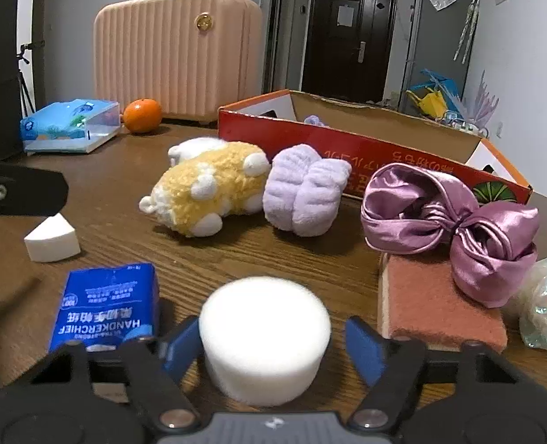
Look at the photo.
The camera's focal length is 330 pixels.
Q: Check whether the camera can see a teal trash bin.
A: no
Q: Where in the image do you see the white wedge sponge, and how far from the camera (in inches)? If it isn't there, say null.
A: <52, 238>, 8 inches
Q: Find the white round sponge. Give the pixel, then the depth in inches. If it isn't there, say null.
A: <265, 339>, 4 inches
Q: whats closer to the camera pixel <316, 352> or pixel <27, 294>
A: pixel <316, 352>
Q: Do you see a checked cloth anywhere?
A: no
